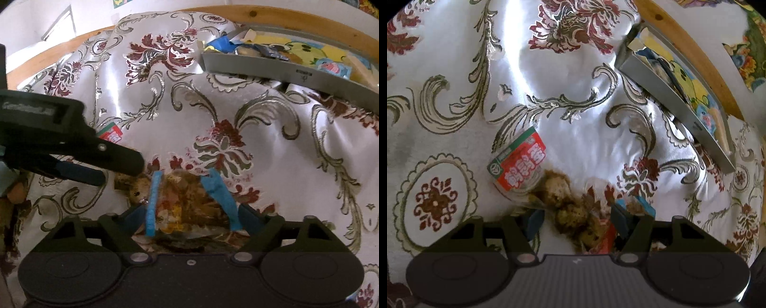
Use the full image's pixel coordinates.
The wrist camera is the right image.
the depth at the grey tray at (666, 90)?

~0.230 meters

Tell me the distance from the camera to pixel (707, 117).

~0.283 meters

For this image, determine the depth of pixel (592, 24).

~0.188 meters

Determine whether pixel (565, 19) or pixel (472, 178) is closer to the camera.

pixel (472, 178)

Tell me the distance from the viewpoint to pixel (617, 27).

~0.212 meters

